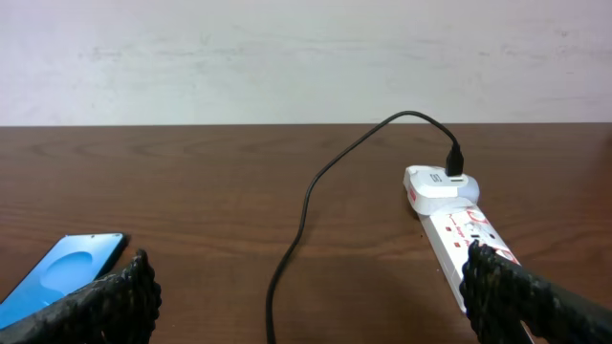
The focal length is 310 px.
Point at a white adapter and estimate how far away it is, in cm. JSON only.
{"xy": [443, 195], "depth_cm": 31.9}
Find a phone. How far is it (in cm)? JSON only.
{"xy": [81, 257], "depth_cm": 31.7}
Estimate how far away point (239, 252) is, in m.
0.329
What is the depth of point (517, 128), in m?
0.575
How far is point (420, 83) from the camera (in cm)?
57.4
